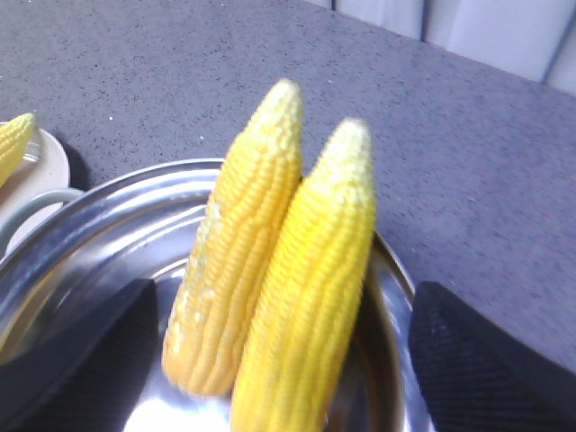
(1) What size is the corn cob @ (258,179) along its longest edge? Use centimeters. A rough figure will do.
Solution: Around 16 cm, longest side.
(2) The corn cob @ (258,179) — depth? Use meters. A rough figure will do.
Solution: Close to 0.21 m.
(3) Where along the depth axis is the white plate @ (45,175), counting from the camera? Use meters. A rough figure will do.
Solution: 0.45 m, roughly.
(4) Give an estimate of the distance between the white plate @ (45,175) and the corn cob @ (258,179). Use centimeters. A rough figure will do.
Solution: Best guess: 33 cm.
